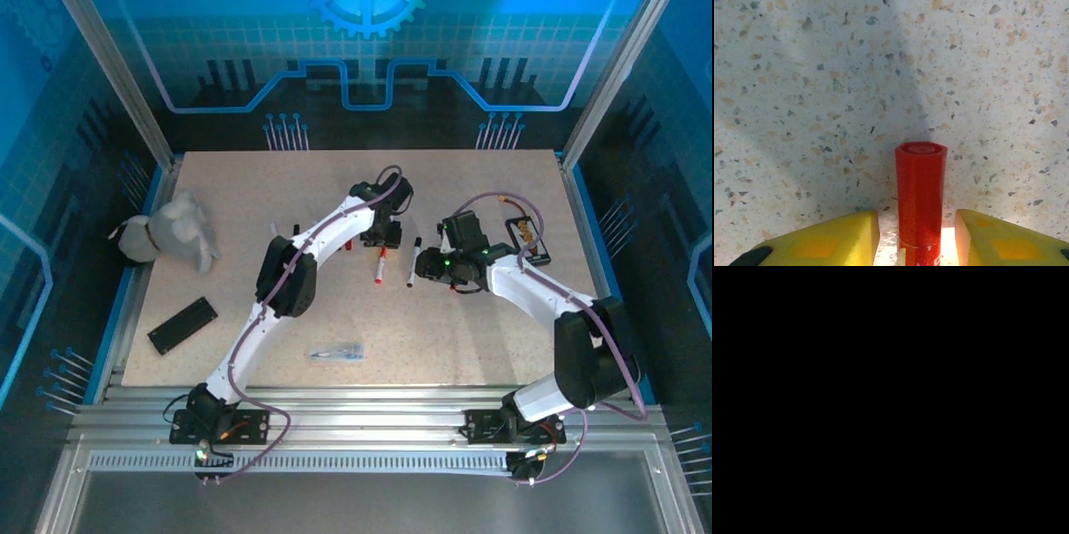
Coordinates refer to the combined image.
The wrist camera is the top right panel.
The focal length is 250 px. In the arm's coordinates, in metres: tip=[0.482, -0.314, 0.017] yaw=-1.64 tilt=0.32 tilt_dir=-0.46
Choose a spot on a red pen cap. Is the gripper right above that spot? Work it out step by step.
Red pen cap: at (921, 188)
Where the gripper would land: (914, 221)
Gap right in the image ≈ 0.001 m
Gap up in the image ≈ 0.017 m
Image right, in the arm's axes = (cos(yaw), sin(yaw)) = (cos(-1.64), sin(-1.64)) = (-0.069, -0.998)
Image up, in the arm's axes = (-sin(yaw), cos(yaw)) = (0.998, -0.069)
Move = gap right · image right + gap up · image up = 0.001 · (-0.069, -0.998) + 0.017 · (0.998, -0.069) = (0.017, -0.002) m
New position = tip + move = (0.482, -0.314) + (0.017, -0.002) = (0.499, -0.316) m
Distance to move = √(0.017² + (-0.002)²) = 0.017 m
Lined up (within 0.02 m)? 0.017 < 0.02, so yes
